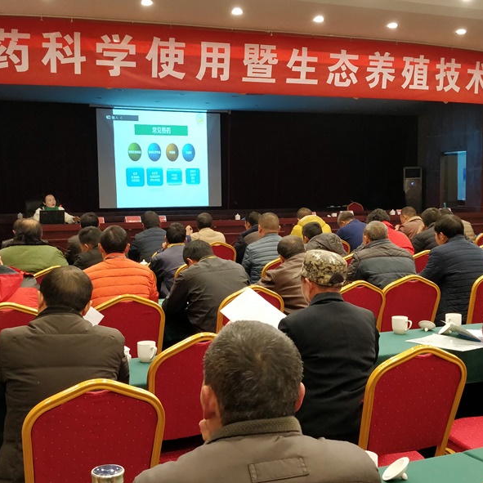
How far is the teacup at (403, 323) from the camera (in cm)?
235.2
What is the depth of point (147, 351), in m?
1.99
